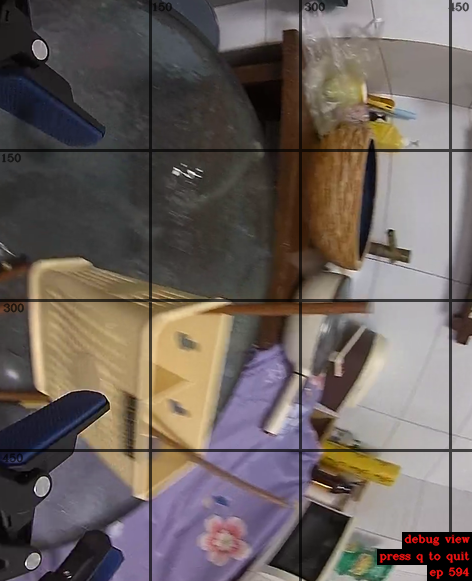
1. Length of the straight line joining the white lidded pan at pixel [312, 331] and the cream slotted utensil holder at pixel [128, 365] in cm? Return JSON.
{"estimate_cm": 61.6}
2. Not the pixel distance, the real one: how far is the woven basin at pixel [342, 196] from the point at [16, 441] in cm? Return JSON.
{"estimate_cm": 67.1}
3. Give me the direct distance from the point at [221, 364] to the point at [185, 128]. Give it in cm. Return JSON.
{"estimate_cm": 41.7}
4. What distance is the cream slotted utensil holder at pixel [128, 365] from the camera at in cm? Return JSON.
{"estimate_cm": 15.0}
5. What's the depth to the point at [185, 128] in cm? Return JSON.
{"estimate_cm": 32.7}
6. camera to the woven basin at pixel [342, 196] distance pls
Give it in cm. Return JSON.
{"estimate_cm": 61.3}
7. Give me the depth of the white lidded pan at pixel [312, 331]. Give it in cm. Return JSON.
{"estimate_cm": 71.4}
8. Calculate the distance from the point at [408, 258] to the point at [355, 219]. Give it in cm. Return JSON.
{"estimate_cm": 38.3}
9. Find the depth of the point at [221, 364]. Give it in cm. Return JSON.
{"estimate_cm": 57.2}
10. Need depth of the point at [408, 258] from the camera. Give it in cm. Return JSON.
{"estimate_cm": 86.4}
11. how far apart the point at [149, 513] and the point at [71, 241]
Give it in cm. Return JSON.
{"estimate_cm": 67.5}
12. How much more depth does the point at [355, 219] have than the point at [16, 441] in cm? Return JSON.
{"estimate_cm": 55.9}
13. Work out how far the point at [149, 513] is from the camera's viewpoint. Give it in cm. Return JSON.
{"estimate_cm": 57.2}
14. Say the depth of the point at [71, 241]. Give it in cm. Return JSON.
{"estimate_cm": 24.4}
